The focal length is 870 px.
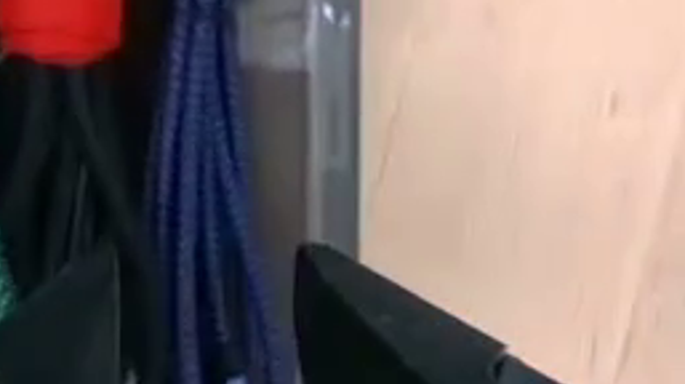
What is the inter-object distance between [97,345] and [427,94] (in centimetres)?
11.0

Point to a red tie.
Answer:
(59, 1)

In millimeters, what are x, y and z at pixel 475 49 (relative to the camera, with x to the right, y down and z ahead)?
(25, -28, 177)

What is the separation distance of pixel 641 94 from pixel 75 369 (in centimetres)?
13.7

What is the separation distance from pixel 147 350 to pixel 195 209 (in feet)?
0.084

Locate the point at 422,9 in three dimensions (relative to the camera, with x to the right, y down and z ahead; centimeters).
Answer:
(1.5, -3.6, 17.6)

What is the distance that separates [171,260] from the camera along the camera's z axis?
0.149 m

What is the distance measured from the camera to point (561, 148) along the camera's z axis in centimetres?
17.9

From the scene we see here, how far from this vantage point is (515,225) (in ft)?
0.589

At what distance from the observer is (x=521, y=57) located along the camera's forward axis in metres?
0.178

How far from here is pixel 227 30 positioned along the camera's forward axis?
6.15 inches

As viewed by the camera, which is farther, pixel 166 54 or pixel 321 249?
pixel 166 54

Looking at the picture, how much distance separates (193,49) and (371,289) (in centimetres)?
7.2

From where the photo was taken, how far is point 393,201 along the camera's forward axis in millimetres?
178

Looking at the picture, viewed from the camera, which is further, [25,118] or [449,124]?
[449,124]

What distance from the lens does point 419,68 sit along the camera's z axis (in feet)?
0.581

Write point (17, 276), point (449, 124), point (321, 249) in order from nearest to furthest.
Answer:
point (321, 249) < point (17, 276) < point (449, 124)

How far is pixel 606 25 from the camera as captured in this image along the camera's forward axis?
0.178 metres
